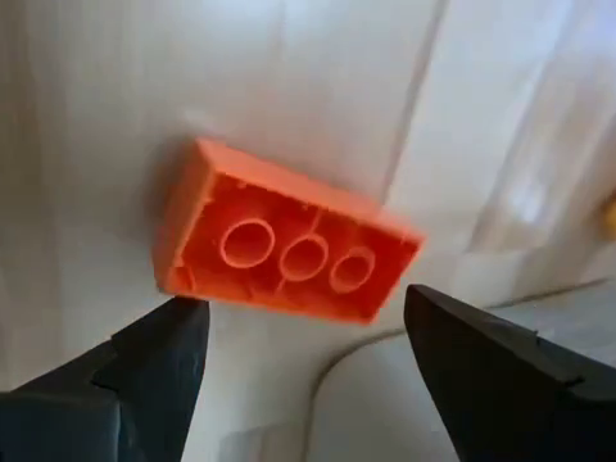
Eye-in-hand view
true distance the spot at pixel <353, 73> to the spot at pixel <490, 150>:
62 millimeters
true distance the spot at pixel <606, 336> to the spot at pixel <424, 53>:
148 millimeters
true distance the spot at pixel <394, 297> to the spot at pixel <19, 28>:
140 millimeters
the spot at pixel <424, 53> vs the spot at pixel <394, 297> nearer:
the spot at pixel <424, 53>
